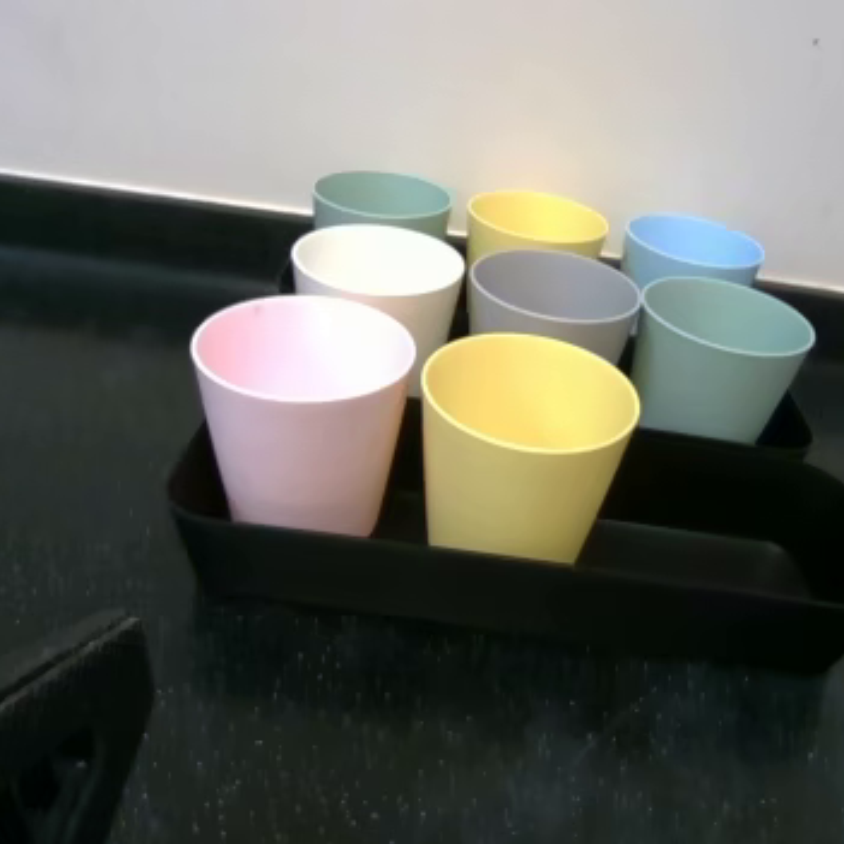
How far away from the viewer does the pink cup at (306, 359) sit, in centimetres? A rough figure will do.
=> 31 centimeters
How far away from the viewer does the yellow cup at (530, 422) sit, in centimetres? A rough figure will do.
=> 32 centimeters
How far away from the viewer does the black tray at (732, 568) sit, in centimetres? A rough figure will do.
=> 35 centimeters
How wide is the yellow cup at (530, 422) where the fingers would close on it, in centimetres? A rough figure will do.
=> 7 centimeters
